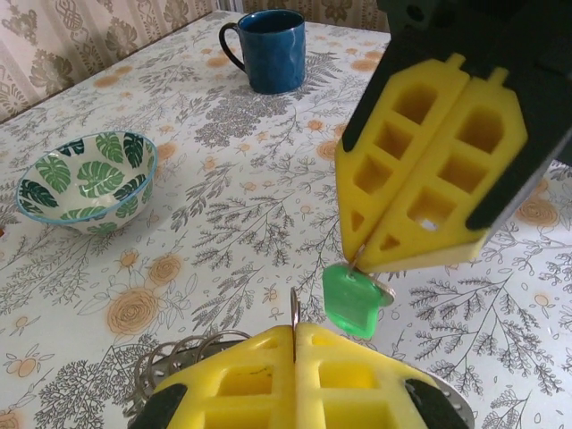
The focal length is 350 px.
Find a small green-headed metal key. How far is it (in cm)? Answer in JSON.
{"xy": [352, 298], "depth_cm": 11.4}
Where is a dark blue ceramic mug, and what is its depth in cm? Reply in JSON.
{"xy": [276, 68], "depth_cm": 45.7}
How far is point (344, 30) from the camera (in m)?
0.63
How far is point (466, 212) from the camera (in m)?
0.09
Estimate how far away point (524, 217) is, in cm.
31.2
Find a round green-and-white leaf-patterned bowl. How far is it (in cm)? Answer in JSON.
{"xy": [98, 175], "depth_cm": 36.0}
